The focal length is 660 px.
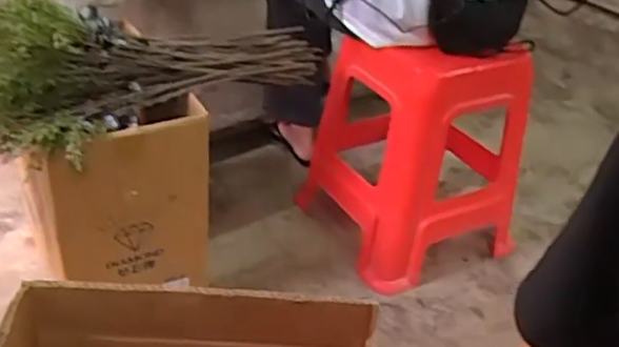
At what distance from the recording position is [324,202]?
5.126 feet

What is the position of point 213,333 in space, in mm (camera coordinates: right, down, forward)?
(-86, 144, 589)

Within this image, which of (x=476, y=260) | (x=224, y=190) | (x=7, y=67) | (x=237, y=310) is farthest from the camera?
(x=224, y=190)

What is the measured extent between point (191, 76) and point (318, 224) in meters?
0.55

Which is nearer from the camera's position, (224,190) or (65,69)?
(65,69)

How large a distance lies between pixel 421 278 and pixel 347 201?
0.25m

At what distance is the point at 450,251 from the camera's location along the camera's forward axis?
1503 mm

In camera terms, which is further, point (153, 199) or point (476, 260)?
point (476, 260)

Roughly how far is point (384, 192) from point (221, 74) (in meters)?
0.42

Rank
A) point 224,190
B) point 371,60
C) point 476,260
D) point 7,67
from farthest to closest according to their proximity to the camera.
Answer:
point 224,190 > point 476,260 > point 371,60 > point 7,67

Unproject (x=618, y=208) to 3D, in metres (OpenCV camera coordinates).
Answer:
(0.138, 0.016, 0.294)

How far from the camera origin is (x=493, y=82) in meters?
1.29

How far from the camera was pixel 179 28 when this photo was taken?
189.7 centimetres

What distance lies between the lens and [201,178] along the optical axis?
43.75 inches

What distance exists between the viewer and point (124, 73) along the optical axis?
103.8cm

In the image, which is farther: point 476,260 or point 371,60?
point 476,260

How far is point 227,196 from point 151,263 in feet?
1.90

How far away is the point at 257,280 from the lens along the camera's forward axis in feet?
4.69

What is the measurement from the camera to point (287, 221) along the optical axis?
158.0 cm

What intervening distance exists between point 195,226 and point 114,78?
29.8 cm

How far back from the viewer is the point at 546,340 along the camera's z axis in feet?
1.15

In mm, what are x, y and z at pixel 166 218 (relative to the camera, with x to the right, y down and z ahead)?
(-240, 75, 1107)

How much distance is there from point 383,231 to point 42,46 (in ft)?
2.55
